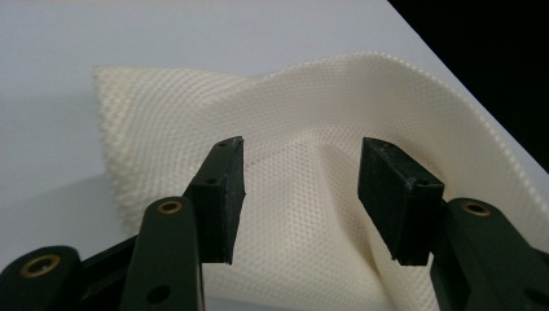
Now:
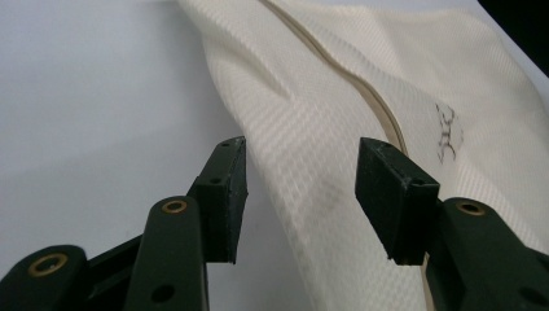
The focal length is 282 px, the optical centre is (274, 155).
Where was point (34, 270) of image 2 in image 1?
on the gripper
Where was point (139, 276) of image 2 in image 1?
on the gripper
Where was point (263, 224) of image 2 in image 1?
hidden
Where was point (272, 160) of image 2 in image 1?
hidden
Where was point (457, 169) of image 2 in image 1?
hidden
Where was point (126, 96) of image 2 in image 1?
[15, 160]
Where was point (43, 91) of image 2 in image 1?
out of view
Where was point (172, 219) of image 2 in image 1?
on the gripper
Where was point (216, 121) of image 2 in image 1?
hidden
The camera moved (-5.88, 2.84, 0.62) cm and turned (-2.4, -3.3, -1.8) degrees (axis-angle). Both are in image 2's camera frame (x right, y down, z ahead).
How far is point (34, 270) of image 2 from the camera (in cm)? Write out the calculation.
Same point in image 1: it moves with the camera, so can't triangulate
Estimated depth ≈ 5.5 cm
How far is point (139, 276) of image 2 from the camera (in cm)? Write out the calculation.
Same point in image 1: it moves with the camera, so can't triangulate
Estimated depth ≈ 5.1 cm
